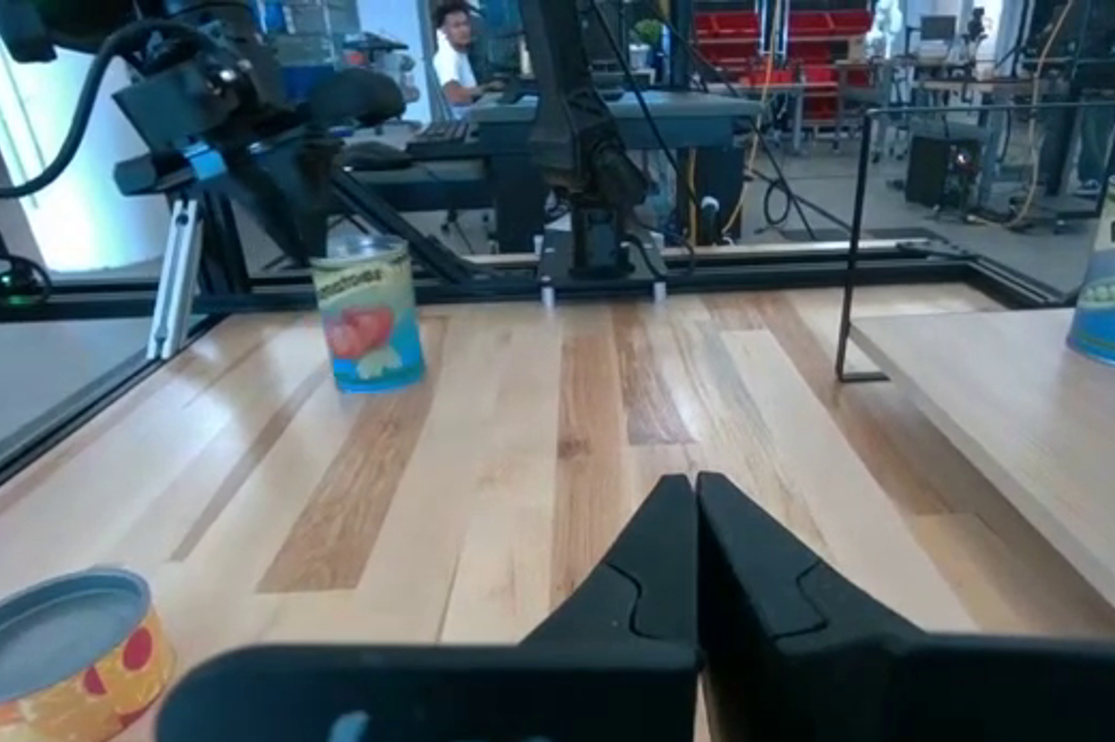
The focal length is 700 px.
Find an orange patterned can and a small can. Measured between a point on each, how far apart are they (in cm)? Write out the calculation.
Orange patterned can: at (48, 674), depth ≈ 23.8 cm
Small can: at (362, 274), depth ≈ 48.8 cm
Offset across the image ≈ 18.0 cm
Depth offset = 48.8 - 23.8 = 25.0 cm
Total distance = √(offset across the image² + depth offset²) = √(18.0² + 25.0²) = 30.8 cm
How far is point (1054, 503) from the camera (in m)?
0.285
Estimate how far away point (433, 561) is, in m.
0.330
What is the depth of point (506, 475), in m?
0.397
